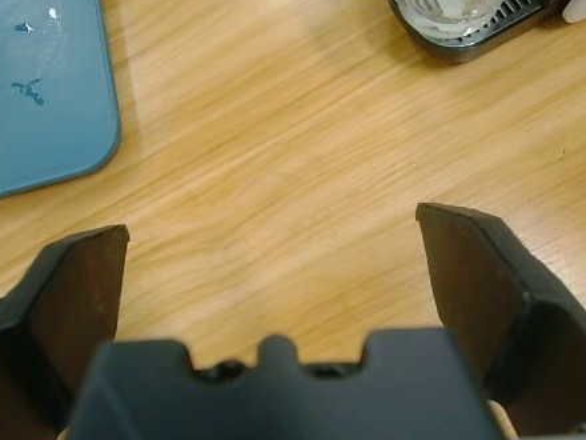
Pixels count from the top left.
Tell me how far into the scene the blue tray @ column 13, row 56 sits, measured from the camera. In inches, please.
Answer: 12.8 inches
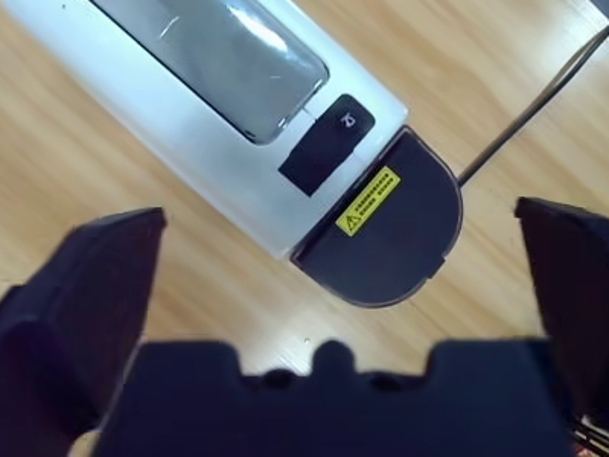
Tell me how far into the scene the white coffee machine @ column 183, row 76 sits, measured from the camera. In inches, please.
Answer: 8.0 inches
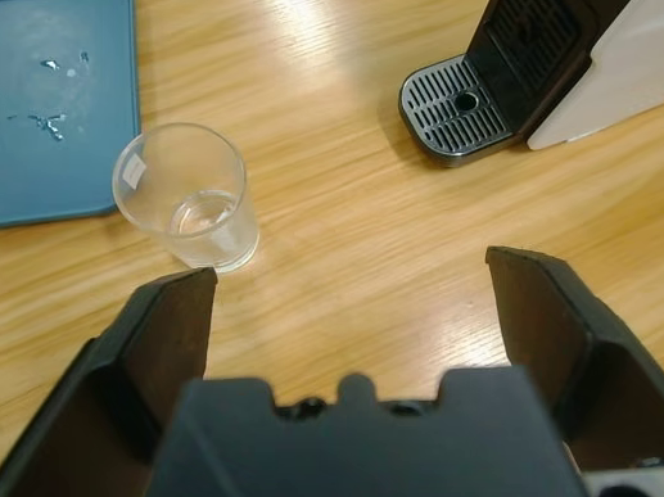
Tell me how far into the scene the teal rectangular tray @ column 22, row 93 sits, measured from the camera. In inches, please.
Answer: 13.0 inches
